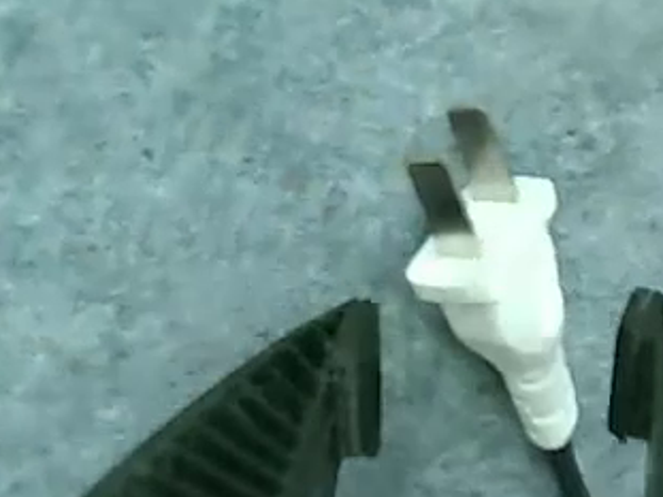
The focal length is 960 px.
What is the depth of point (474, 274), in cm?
13.5
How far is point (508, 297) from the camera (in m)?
0.136
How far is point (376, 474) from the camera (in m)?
0.156
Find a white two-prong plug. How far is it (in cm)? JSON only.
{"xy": [484, 265], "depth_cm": 13.6}
